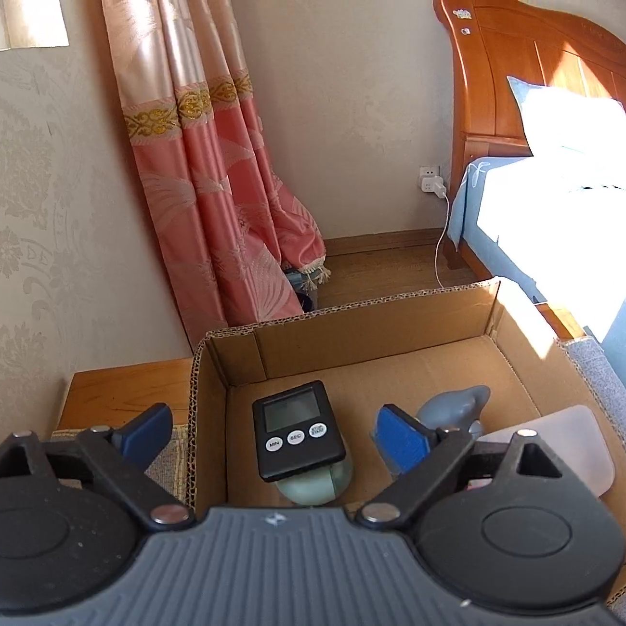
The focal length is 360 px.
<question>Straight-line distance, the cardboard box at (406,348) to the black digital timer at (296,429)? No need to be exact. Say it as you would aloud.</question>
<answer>one hundred twenty-five millimetres</answer>
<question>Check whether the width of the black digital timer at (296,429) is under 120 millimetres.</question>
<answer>yes</answer>
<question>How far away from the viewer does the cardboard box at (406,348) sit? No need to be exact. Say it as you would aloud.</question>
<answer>two hundred eighty-six millimetres</answer>
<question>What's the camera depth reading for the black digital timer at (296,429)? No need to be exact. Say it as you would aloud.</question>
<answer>two hundred twenty-one millimetres</answer>
